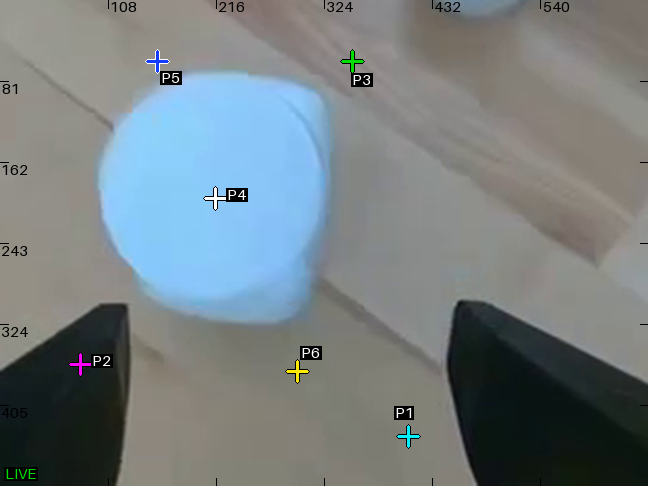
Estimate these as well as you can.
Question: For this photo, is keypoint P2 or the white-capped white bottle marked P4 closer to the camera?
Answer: Keypoint P2

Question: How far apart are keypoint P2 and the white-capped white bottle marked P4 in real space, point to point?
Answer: 55 mm

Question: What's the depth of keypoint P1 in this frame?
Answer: 214 mm

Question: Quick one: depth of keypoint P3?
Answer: 215 mm

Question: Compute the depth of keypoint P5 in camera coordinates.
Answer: 217 mm

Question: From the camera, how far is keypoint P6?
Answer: 215 mm

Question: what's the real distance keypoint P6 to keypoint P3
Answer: 86 mm

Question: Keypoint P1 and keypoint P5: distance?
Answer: 124 mm

